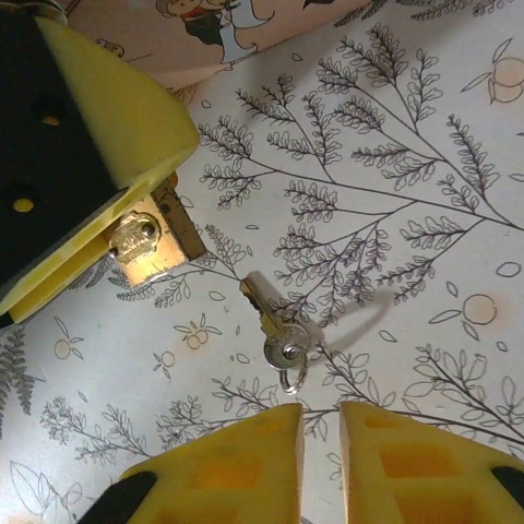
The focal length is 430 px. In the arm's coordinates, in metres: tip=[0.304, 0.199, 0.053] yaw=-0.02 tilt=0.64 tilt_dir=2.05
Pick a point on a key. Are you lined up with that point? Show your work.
Key: pixel (275, 328)
Going straight down, the gripper lands at: (365, 390)
Error right in the image: about -0.028 m
Error up in the image: about 0.019 m
Image right, in the arm's axes = (cos(yaw), sin(yaw)) = (cos(-0.02), sin(-0.02)) = (1.000, -0.020)
Image up, in the arm's axes = (-sin(yaw), cos(yaw)) = (0.020, 1.000)
Move = error right * image right + error up * image up = -0.028 * (1.000, -0.020) + 0.019 * (0.020, 1.000) = (-0.028, 0.020) m
Goal = tip + move = (0.304, 0.199) + (-0.028, 0.020) = (0.276, 0.219) m
Length of the move = sqrt((-0.028)^2 + 0.020^2) = 0.034 m
Lined up (within 0.02 m)? 0.034 >= 0.02, so no
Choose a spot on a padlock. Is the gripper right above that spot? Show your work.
Padlock: pixel (150, 242)
Going straight down, the gripper lands at: (365, 390)
Error right in the image: about -0.043 m
Error up in the image: about 0.043 m
Image right, in the arm's axes = (cos(yaw), sin(yaw)) = (cos(-0.02), sin(-0.02)) = (1.000, -0.020)
Image up, in the arm's axes = (-sin(yaw), cos(yaw)) = (0.020, 1.000)
Move = error right * image right + error up * image up = -0.043 * (1.000, -0.020) + 0.043 * (0.020, 1.000) = (-0.042, 0.044) m
Goal = tip + move = (0.304, 0.199) + (-0.042, 0.044) = (0.262, 0.243) m
Length of the move = sqrt((-0.042)^2 + 0.044^2) = 0.061 m
Lined up (within 0.02 m)? 0.061 >= 0.02, so no
